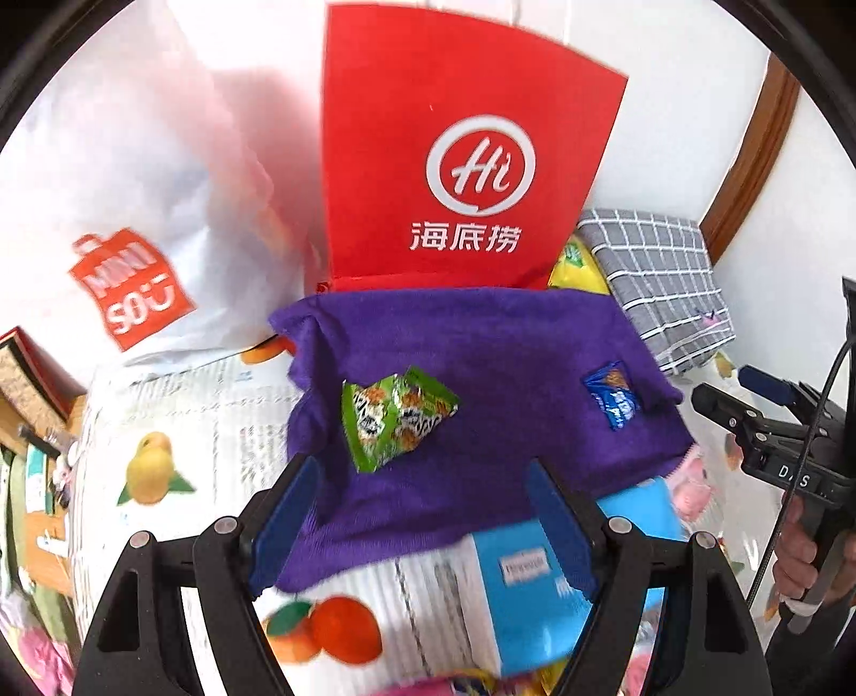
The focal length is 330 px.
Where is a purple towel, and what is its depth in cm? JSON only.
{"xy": [515, 354], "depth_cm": 30.2}
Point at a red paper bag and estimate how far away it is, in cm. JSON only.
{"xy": [468, 131], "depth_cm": 17.8}
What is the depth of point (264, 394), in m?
0.246
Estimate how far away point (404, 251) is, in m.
0.259
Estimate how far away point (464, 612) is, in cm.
17.0
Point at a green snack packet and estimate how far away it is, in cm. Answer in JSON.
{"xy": [388, 416], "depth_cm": 21.3}
